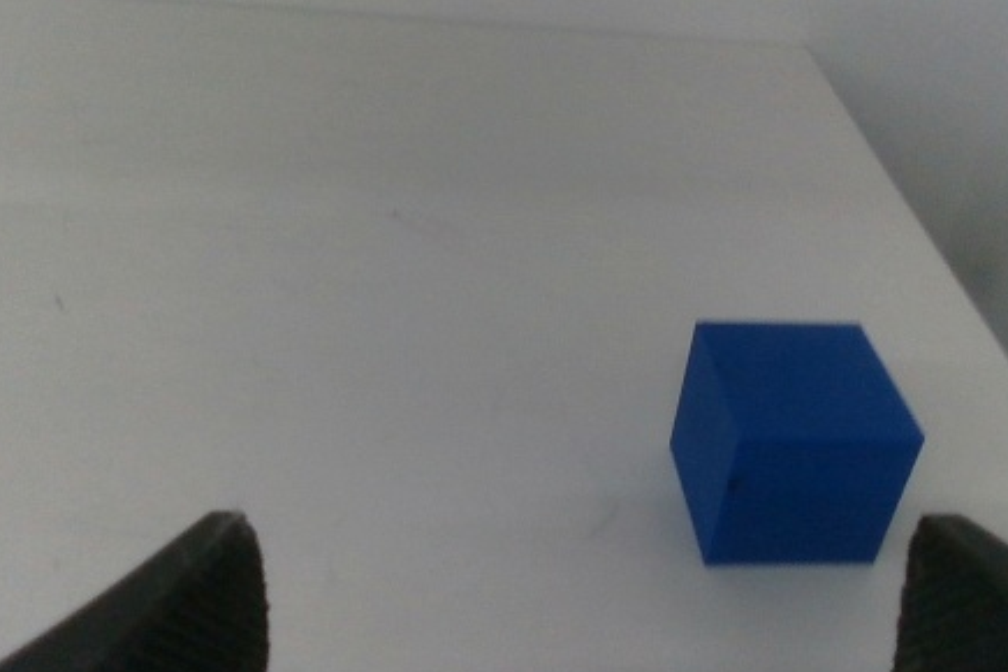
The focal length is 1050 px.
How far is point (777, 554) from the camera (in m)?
0.301
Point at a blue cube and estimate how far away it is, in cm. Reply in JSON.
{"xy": [798, 439], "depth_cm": 27.1}
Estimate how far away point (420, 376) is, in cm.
35.8
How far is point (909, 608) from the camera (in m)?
0.116
